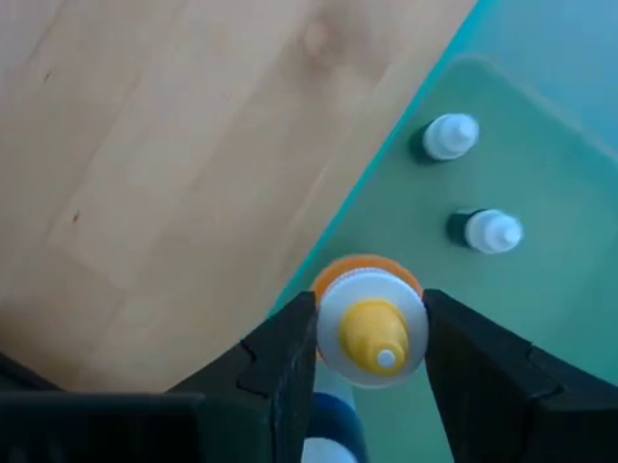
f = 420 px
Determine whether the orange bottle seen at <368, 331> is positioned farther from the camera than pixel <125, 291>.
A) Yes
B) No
B
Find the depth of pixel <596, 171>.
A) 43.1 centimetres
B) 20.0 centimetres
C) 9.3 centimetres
B
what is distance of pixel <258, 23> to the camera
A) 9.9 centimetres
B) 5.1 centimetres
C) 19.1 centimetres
C
